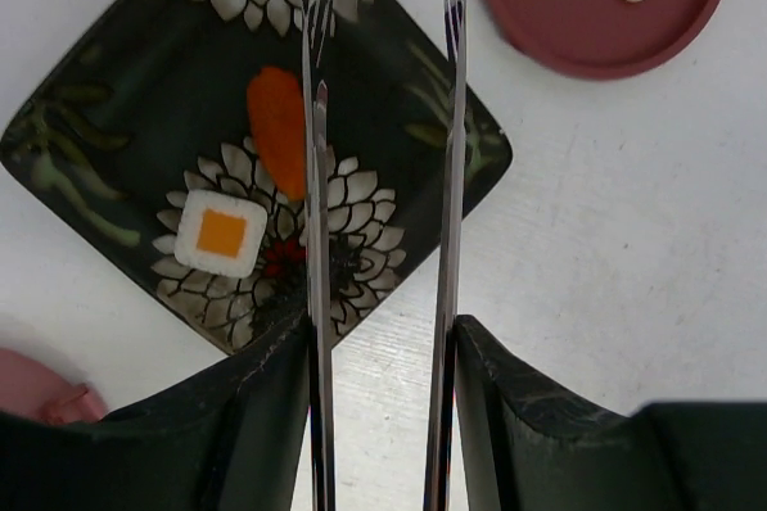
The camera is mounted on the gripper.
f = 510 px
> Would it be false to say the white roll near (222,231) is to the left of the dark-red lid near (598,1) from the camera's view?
no
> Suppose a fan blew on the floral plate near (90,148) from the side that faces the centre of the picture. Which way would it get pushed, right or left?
left
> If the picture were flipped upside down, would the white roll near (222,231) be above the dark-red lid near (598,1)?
yes
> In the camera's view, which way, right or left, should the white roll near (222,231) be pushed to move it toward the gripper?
right
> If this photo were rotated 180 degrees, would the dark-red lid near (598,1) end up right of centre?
no
